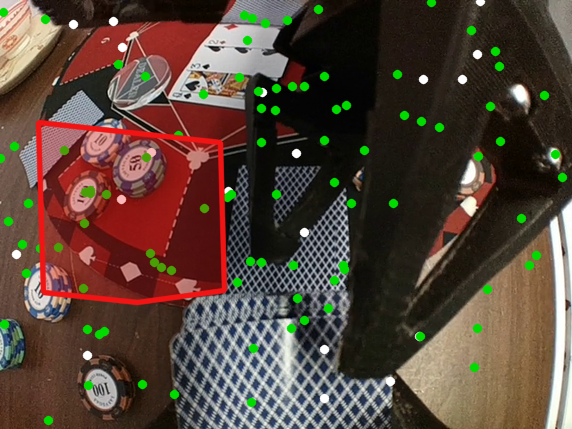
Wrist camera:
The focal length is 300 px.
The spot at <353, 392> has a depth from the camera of 2.7 in.
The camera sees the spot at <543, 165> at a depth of 2.0 in.
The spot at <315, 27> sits 2.9 in from the camera.
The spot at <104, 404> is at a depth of 5.4 in.
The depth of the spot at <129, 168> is 7.3 in.
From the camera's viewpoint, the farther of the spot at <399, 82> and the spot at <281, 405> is the spot at <281, 405>.
